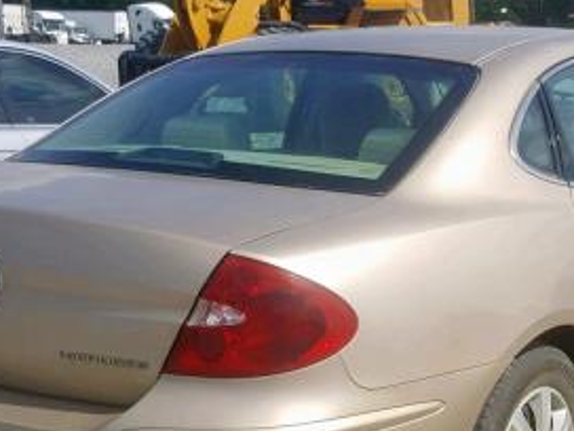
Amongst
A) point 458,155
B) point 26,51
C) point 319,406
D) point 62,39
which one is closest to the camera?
point 319,406

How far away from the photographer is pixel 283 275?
309cm

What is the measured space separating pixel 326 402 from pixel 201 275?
401 millimetres

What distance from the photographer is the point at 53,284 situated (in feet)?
10.6

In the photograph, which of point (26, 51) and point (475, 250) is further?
point (26, 51)

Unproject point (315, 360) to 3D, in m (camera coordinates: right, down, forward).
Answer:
(0.06, 0.33, 3.08)

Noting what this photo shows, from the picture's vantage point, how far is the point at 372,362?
3.14m

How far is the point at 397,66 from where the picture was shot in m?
4.10

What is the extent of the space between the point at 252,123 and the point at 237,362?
45.9 inches

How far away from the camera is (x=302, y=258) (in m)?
3.13

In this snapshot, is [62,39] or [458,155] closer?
[458,155]

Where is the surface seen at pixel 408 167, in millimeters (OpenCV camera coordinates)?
(320, -125, 3603)

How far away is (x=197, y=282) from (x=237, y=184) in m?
0.56

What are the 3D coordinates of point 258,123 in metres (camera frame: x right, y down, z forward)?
(-0.08, -0.27, 4.06)

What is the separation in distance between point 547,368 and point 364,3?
1611cm

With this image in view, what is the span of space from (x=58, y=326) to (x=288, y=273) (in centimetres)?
57

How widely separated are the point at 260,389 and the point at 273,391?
0.09 ft

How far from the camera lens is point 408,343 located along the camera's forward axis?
10.6 ft

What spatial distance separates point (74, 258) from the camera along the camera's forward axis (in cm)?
323

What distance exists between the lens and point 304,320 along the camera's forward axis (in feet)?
10.1

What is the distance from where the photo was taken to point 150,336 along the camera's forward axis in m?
3.12

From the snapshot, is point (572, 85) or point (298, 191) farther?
point (572, 85)

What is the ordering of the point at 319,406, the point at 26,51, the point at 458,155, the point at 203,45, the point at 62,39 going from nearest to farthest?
1. the point at 319,406
2. the point at 458,155
3. the point at 26,51
4. the point at 203,45
5. the point at 62,39
